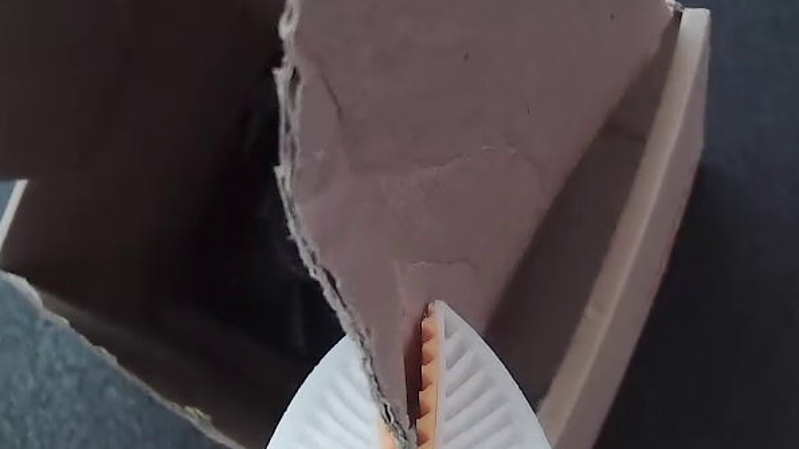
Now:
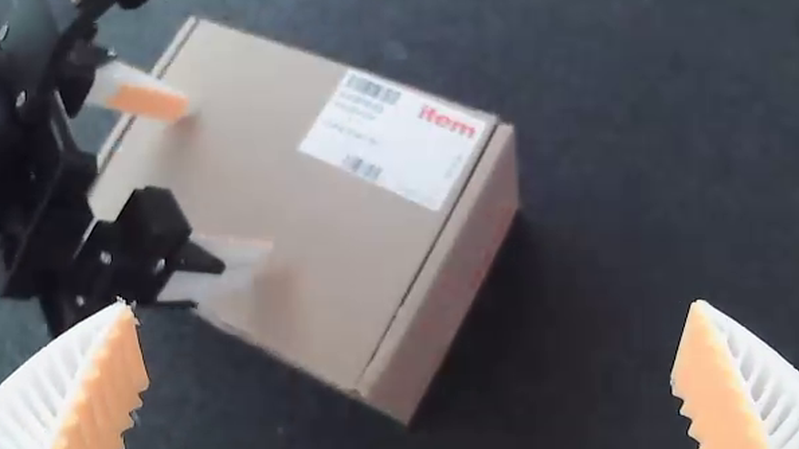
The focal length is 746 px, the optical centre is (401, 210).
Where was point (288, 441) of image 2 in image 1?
out of view
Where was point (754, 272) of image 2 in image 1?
out of view
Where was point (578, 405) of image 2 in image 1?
out of view
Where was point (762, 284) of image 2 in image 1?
out of view
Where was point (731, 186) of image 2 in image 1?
out of view
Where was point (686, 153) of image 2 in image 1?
out of view
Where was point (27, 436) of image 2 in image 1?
on the gripper
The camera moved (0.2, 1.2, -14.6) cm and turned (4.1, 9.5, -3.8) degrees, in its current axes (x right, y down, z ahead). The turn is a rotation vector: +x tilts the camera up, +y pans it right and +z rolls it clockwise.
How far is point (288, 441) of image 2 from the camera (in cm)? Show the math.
Match in image 1: out of view, so can't triangulate
Estimated depth ≈ 35.0 cm
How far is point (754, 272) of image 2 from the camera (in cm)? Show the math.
Match in image 1: out of view, so can't triangulate
Estimated depth ≈ 34.3 cm
